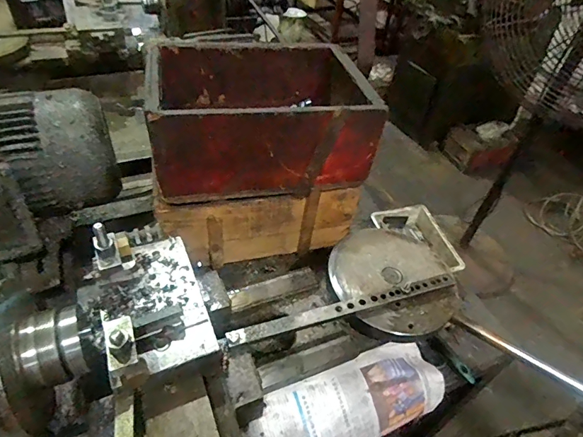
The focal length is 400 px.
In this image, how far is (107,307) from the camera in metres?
0.450

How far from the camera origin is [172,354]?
422 mm

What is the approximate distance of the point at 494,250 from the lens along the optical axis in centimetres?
186.5

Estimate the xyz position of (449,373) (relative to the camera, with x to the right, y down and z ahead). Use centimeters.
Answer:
(25.7, 25.1, 65.1)

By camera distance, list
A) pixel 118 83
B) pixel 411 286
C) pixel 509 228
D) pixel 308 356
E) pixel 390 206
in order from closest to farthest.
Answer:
pixel 308 356 → pixel 411 286 → pixel 390 206 → pixel 118 83 → pixel 509 228

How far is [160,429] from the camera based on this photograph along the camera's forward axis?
1.327ft

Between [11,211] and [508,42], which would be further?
[508,42]

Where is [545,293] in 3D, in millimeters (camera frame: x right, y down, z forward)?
(1115, 331, 1770)

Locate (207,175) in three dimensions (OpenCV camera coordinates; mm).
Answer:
(-127, -65, 601)

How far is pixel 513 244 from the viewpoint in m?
1.924

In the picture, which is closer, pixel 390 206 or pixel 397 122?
pixel 390 206

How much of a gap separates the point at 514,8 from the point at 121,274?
7.154 ft

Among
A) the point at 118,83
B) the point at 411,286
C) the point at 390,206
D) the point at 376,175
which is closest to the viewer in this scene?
the point at 411,286

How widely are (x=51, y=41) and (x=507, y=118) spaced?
2428 mm

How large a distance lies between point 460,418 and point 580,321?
2.681 feet

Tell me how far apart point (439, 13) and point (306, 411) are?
225.9 cm

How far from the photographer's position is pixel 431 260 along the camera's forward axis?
62.9 centimetres

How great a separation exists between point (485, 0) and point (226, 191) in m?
2.000

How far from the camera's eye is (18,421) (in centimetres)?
32.8

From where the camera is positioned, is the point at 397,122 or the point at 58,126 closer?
the point at 58,126

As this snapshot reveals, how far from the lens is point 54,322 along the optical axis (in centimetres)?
38.0

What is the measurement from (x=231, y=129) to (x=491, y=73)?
2158 mm

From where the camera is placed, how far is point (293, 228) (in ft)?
2.443
